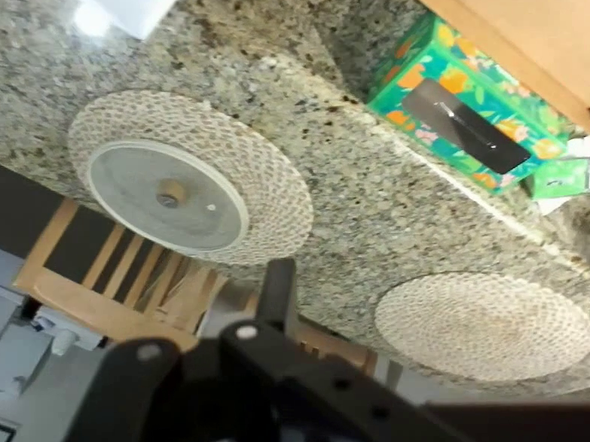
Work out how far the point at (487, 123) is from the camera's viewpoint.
Its depth is about 64.7 centimeters.
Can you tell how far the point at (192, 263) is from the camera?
Maybe 127.6 centimeters.
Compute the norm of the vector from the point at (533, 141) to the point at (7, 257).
approx 343.7 centimeters
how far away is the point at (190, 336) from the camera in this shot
Around 120.5 centimeters.
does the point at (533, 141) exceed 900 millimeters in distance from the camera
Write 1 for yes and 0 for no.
0
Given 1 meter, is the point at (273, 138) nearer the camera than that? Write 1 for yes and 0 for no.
1
